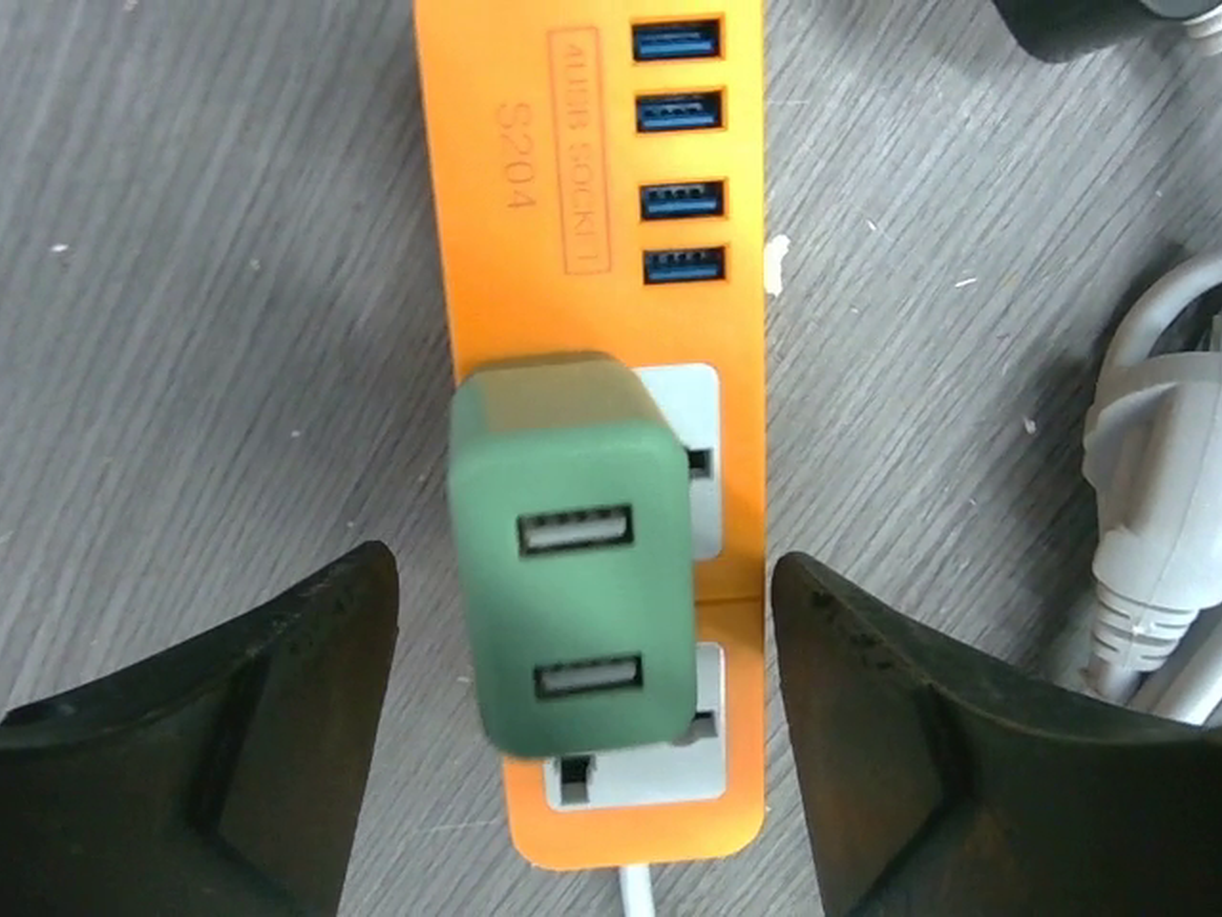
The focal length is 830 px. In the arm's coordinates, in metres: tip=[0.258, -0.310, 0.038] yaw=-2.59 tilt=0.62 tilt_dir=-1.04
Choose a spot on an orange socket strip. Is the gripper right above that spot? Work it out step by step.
Orange socket strip: pixel (537, 77)
Going straight down, the gripper lands at: (581, 562)
Offset right in the picture ≈ -0.006 m
Offset up in the picture ≈ 0.078 m
Picture right, in the arm's axes = (cos(yaw), sin(yaw)) = (cos(-2.59), sin(-2.59)) = (-0.852, -0.524)
Picture up, in the arm's axes = (-sin(yaw), cos(yaw)) = (0.524, -0.852)
Move = offset right × picture right + offset up × picture up = -0.006 × (-0.852, -0.524) + 0.078 × (0.524, -0.852) = (0.046, -0.063) m
New position = tip + move = (0.258, -0.310) + (0.046, -0.063) = (0.304, -0.373) m
Length of the move = √(0.046² + (-0.063)²) = 0.078 m
Lined up (within 0.02 m)? 0.078 ≥ 0.02, so no
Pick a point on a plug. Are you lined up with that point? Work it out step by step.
Plug: pixel (569, 478)
Going straight down, the gripper lands at: (581, 562)
Offset right in the picture ≈ -0.002 m
Offset up in the picture ≈ 0.032 m
Picture right, in the arm's axes = (cos(yaw), sin(yaw)) = (cos(-2.59), sin(-2.59)) = (-0.852, -0.524)
Picture up, in the arm's axes = (-sin(yaw), cos(yaw)) = (0.524, -0.852)
Move = offset right × picture right + offset up × picture up = -0.002 × (-0.852, -0.524) + 0.032 × (0.524, -0.852) = (0.018, -0.026) m
New position = tip + move = (0.258, -0.310) + (0.018, -0.026) = (0.276, -0.336) m
Length of the move = √(0.018² + (-0.026)²) = 0.032 m
Lined up (within 0.02 m)? 0.032 ≥ 0.02, so no
